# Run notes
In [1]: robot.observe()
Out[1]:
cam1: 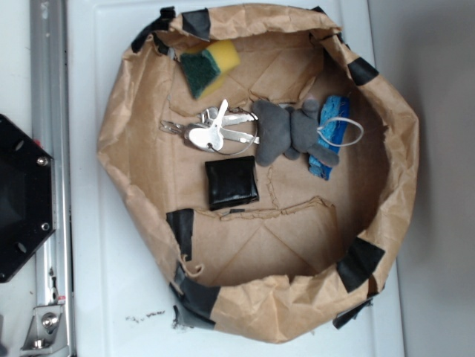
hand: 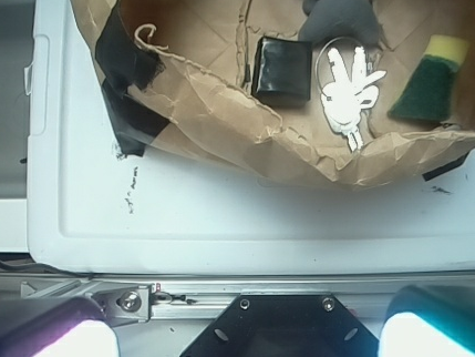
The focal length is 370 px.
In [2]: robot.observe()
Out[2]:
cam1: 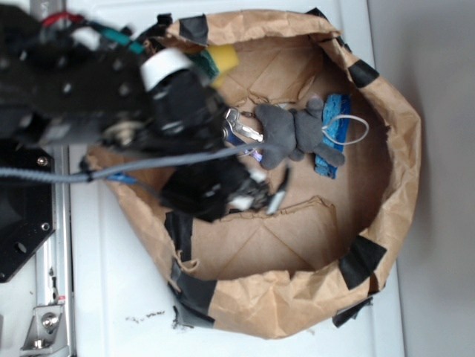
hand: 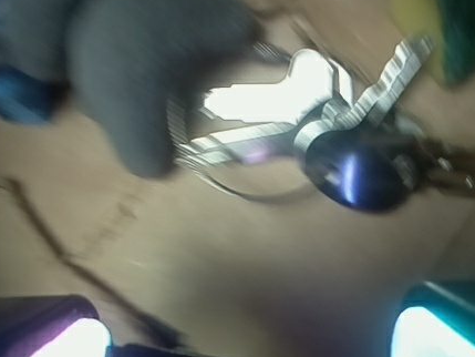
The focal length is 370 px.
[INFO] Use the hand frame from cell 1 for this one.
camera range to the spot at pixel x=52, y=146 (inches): 11.5
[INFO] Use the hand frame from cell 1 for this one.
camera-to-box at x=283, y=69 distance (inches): 10.6
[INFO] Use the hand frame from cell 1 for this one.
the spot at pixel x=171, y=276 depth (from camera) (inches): 11.1
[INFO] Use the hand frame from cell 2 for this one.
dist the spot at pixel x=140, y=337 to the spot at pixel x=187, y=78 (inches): 3.3
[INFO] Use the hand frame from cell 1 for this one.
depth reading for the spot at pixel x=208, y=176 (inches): 11.4
